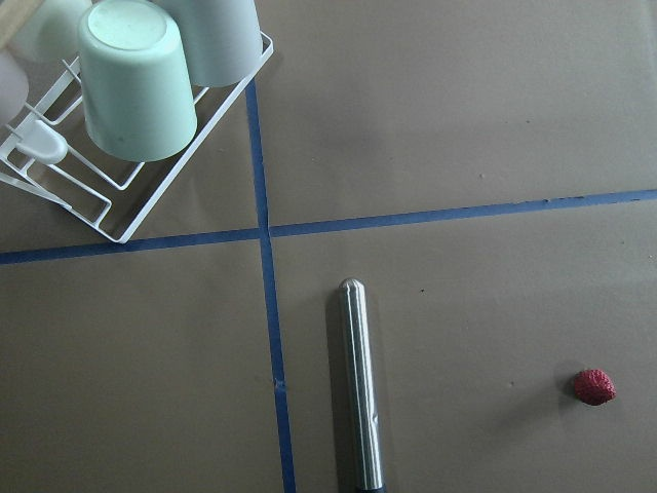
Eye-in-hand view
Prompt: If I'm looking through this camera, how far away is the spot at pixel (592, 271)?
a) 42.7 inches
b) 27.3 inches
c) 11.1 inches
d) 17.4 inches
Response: d)

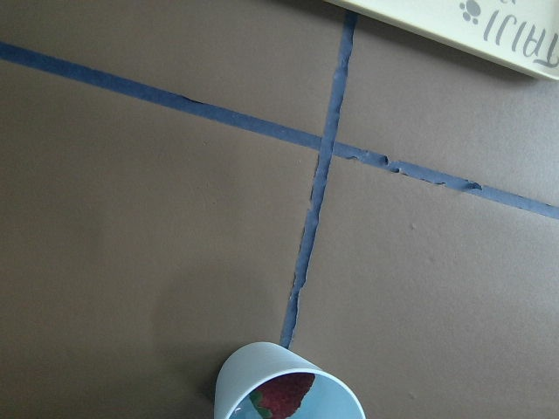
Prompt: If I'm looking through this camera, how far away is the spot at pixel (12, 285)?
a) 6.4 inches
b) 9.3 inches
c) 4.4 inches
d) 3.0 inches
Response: b)

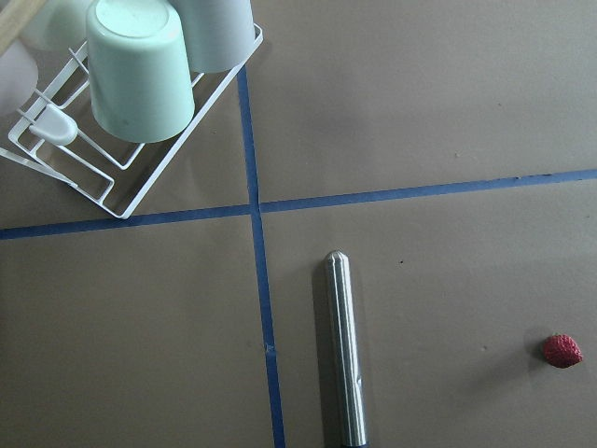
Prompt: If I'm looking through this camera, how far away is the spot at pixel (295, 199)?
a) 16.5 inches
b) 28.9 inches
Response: a)

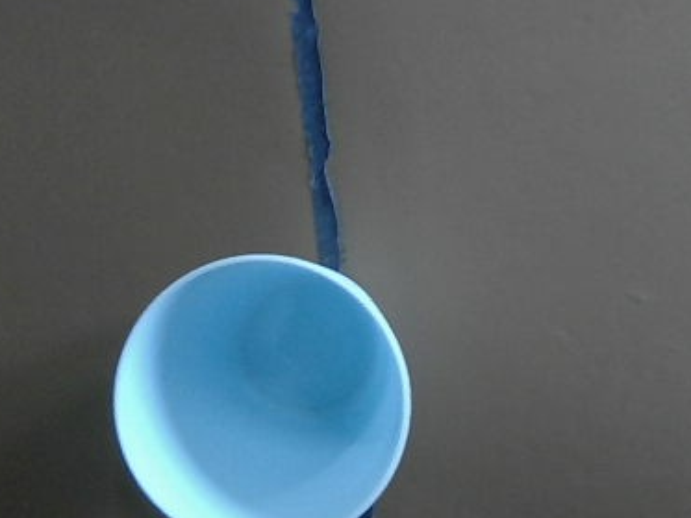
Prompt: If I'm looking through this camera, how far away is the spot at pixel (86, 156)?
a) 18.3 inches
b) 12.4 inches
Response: b)

